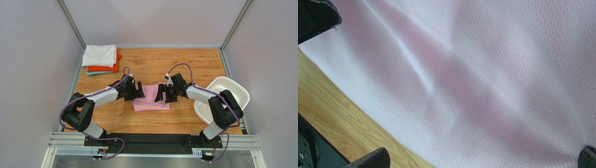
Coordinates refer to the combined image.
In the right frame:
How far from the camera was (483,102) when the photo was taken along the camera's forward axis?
0.167 metres

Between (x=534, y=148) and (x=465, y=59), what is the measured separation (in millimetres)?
59

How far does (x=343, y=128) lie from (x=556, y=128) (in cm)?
26.5

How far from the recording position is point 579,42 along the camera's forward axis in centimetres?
12.0

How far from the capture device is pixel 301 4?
0.162 meters

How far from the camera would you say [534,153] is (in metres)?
0.152

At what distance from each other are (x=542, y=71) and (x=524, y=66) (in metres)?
0.010

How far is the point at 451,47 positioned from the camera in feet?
0.574

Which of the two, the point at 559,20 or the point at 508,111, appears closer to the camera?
the point at 559,20

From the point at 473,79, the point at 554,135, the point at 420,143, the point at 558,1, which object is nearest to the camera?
the point at 558,1

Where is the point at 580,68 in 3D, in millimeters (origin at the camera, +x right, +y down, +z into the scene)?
(54, -7, 124)

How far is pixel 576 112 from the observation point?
132mm

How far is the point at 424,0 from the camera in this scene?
0.178 m

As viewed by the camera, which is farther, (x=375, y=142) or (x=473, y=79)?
(x=375, y=142)

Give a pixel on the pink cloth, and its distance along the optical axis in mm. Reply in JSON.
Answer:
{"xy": [560, 34], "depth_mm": 125}

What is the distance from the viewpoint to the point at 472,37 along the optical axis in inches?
6.37

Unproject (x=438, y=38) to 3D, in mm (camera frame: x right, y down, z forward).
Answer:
(-4, -24, 181)

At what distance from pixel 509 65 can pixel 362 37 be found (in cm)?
11.1
